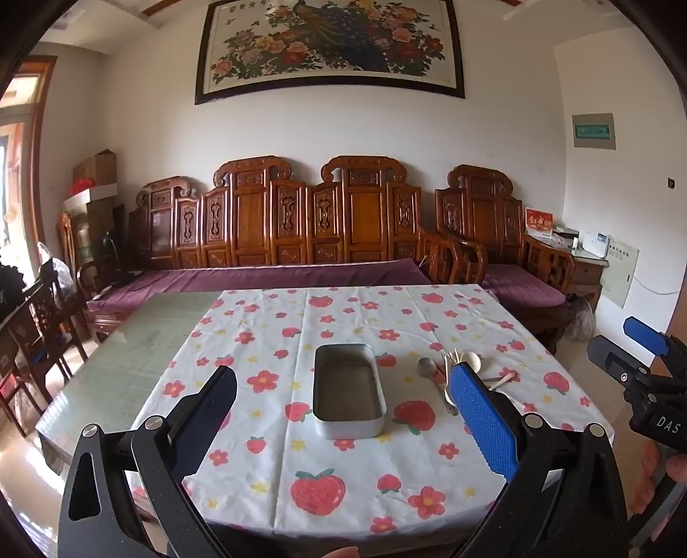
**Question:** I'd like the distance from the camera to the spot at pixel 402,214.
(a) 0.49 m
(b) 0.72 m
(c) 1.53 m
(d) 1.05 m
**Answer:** c

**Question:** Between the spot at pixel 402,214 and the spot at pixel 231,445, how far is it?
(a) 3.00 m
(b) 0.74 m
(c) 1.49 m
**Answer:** c

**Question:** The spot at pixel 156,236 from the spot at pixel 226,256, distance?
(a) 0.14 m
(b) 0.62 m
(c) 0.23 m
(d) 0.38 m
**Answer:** b

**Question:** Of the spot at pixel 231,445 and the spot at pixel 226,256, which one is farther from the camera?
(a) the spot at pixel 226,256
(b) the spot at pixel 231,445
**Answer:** a

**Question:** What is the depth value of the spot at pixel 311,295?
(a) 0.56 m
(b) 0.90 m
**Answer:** b

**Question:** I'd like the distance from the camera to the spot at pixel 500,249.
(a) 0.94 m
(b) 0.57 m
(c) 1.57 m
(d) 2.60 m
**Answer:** c

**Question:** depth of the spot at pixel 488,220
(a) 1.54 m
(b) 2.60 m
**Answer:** a

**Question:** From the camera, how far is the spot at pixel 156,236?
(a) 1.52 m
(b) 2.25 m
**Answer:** a

